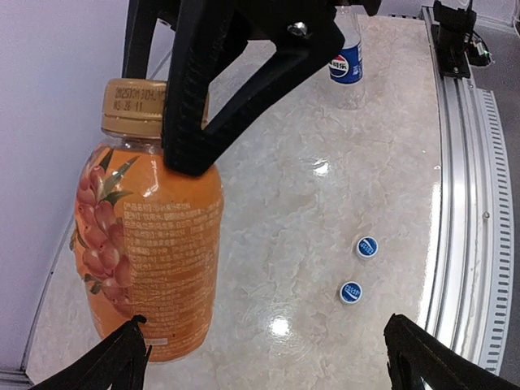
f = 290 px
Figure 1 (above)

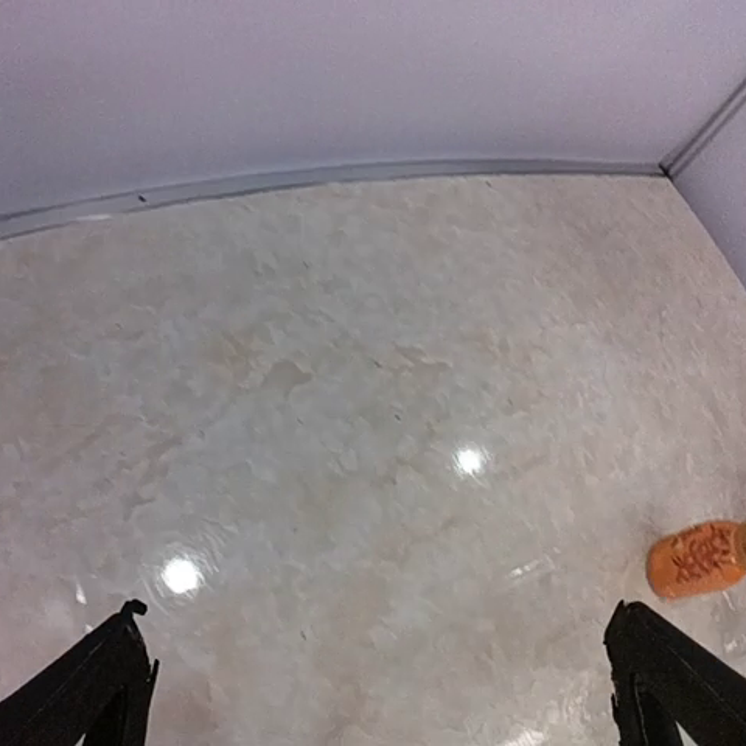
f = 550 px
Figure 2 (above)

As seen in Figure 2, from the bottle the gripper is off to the left.
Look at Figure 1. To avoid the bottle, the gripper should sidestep right.
